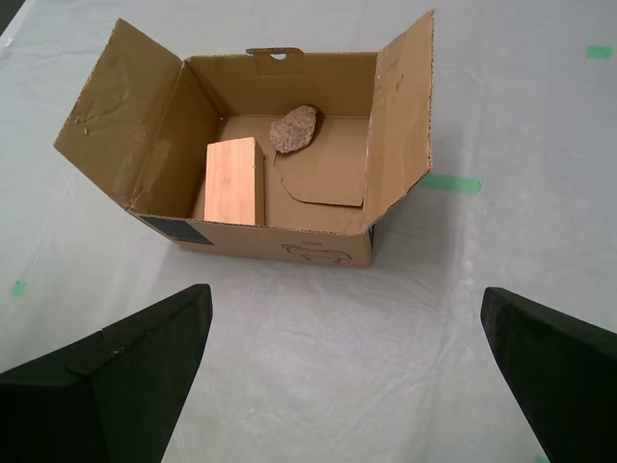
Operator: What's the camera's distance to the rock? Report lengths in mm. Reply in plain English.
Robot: The rock has a depth from the camera of 449 millimetres.
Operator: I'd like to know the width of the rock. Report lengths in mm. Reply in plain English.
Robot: Side to side, the width of the rock is about 58 millimetres.
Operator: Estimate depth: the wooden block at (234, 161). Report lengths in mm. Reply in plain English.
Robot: In camera coordinates, the wooden block at (234, 161) has a depth of 423 millimetres.
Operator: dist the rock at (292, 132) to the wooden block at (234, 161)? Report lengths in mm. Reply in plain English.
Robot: The actual distance between the rock at (292, 132) and the wooden block at (234, 161) is close to 79 millimetres.
